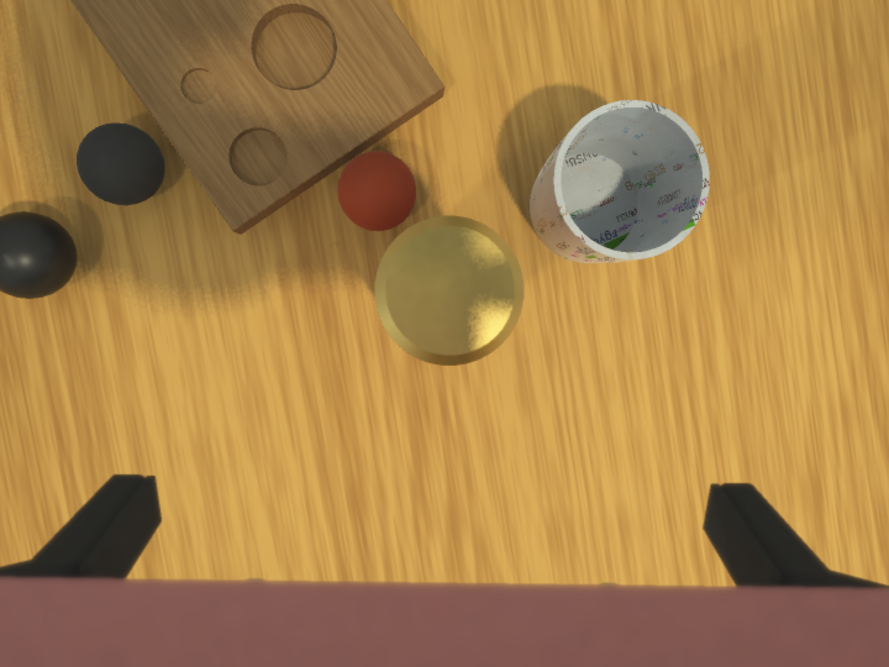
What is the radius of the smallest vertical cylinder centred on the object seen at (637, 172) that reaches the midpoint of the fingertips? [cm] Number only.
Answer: 12.6
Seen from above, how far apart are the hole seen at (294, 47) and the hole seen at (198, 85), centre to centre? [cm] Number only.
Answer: 5.2
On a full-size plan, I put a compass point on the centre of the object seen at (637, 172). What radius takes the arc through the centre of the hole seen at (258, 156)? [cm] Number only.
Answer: 17.3
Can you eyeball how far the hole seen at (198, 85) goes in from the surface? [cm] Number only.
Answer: 0.3
